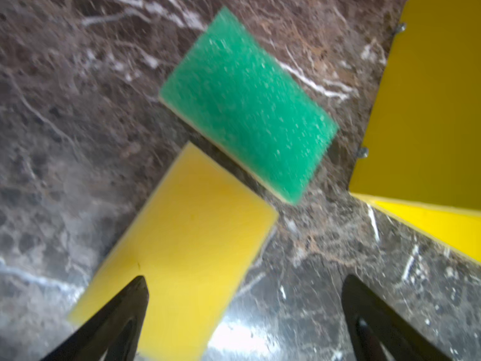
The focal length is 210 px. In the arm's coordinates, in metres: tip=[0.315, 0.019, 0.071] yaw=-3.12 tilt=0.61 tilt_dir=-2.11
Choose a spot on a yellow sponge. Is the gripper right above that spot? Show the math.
Yellow sponge: pixel (193, 238)
Spot straight below the gripper: (217, 255)
Error right in the image ~ -0.015 m
Error up in the image ~ 0.011 m
Image right, in the arm's axes = (cos(yaw), sin(yaw)) = (cos(-3.12), sin(-3.12)) = (-1.000, -0.022)
Image up, in the arm's axes = (-sin(yaw), cos(yaw)) = (0.022, -1.000)
Move = error right * image right + error up * image up = -0.015 * (-1.000, -0.022) + 0.011 * (0.022, -1.000) = (0.015, -0.011) m
Goal = tip + move = (0.315, 0.019) + (0.015, -0.011) = (0.330, 0.008) m
Distance to move = sqrt(0.015**2 + (-0.011)**2) = 0.019 m
Lined up (within 0.02 m)? 0.019 < 0.02, so yes
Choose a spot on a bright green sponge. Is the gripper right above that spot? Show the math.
Bright green sponge: pixel (229, 89)
Spot straight below the gripper: (217, 255)
Error right in the image ~ 0.006 m
Error up in the image ~ 0.097 m
Image right, in the arm's axes = (cos(yaw), sin(yaw)) = (cos(-3.12), sin(-3.12)) = (-1.000, -0.022)
Image up, in the arm's axes = (-sin(yaw), cos(yaw)) = (0.022, -1.000)
Move = error right * image right + error up * image up = 0.006 * (-1.000, -0.022) + 0.097 * (0.022, -1.000) = (-0.004, -0.097) m
Goal = tip + move = (0.315, 0.019) + (-0.004, -0.097) = (0.311, -0.078) m
Distance to move = sqrt((-0.004)**2 + (-0.097)**2) = 0.097 m
Lined up (within 0.02 m)? 0.097 >= 0.02, so no
